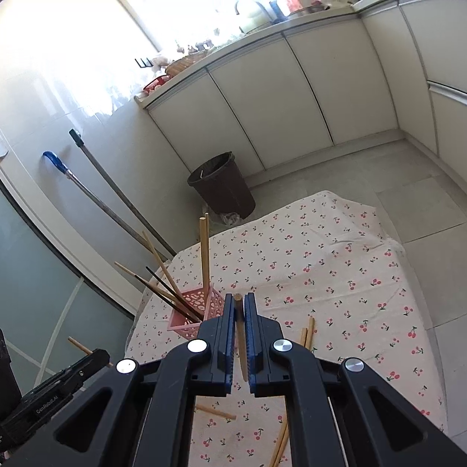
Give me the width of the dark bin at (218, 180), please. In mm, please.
213 mm or so.
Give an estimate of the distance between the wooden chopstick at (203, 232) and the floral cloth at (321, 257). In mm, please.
roughly 221 mm
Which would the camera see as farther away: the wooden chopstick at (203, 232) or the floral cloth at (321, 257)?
The floral cloth is farther.
